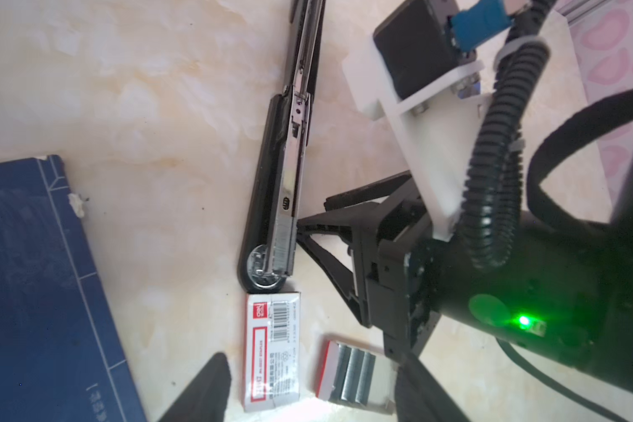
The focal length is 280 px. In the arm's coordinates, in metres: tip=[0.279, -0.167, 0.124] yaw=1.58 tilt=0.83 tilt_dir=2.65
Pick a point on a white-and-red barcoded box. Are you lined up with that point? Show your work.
White-and-red barcoded box: pixel (272, 349)
Spot straight below the gripper: (229, 324)
Offset right in the picture ≈ 0.027 m
Offset up in the picture ≈ -0.015 m
Picture right, in the arm's axes = (cos(yaw), sin(yaw)) = (cos(1.58), sin(1.58)) = (-0.009, 1.000)
Picture up, in the arm's axes = (-sin(yaw), cos(yaw)) = (-1.000, -0.009)
Move = offset right · picture right + offset up · picture up = 0.027 · (-0.009, 1.000) + (-0.015) · (-1.000, -0.009) = (0.015, 0.027) m
New position = tip + move = (0.279, -0.167) + (0.015, 0.027) = (0.294, -0.140) m
Distance to move = √(0.015² + 0.027²) = 0.031 m
Lined up (within 0.02 m)? 0.031 ≥ 0.02, so no
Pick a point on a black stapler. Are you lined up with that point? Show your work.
Black stapler: pixel (290, 161)
Spot straight below the gripper: (229, 324)
Offset right in the picture ≈ 0.028 m
Offset up in the picture ≈ 0.106 m
Picture right, in the arm's axes = (cos(yaw), sin(yaw)) = (cos(1.58), sin(1.58)) = (-0.009, 1.000)
Picture up, in the arm's axes = (-sin(yaw), cos(yaw)) = (-1.000, -0.009)
Move = offset right · picture right + offset up · picture up = 0.028 · (-0.009, 1.000) + 0.106 · (-1.000, -0.009) = (-0.106, 0.027) m
New position = tip + move = (0.279, -0.167) + (-0.106, 0.027) = (0.173, -0.140) m
Distance to move = √((-0.106)² + 0.027²) = 0.109 m
Lined up (within 0.02 m)? 0.109 ≥ 0.02, so no
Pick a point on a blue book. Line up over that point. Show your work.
Blue book: pixel (6, 305)
Spot straight below the gripper: (229, 324)
Offset right in the picture ≈ -0.113 m
Offset up in the picture ≈ 0.017 m
Picture right, in the arm's axes = (cos(yaw), sin(yaw)) = (cos(1.58), sin(1.58)) = (-0.009, 1.000)
Picture up, in the arm's axes = (-sin(yaw), cos(yaw)) = (-1.000, -0.009)
Move = offset right · picture right + offset up · picture up = -0.113 · (-0.009, 1.000) + 0.017 · (-1.000, -0.009) = (-0.016, -0.113) m
New position = tip + move = (0.279, -0.167) + (-0.016, -0.113) = (0.263, -0.280) m
Distance to move = √((-0.016)² + (-0.113)²) = 0.114 m
Lined up already (within 0.02 m)? 0.114 ≥ 0.02, so no
